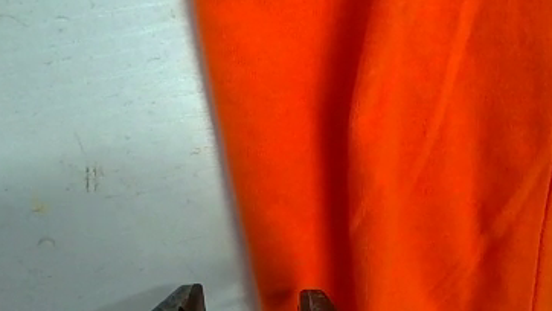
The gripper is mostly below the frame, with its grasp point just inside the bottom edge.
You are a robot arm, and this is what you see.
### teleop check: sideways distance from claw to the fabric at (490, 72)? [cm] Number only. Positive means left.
-6.2

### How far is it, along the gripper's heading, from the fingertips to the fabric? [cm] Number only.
5.0

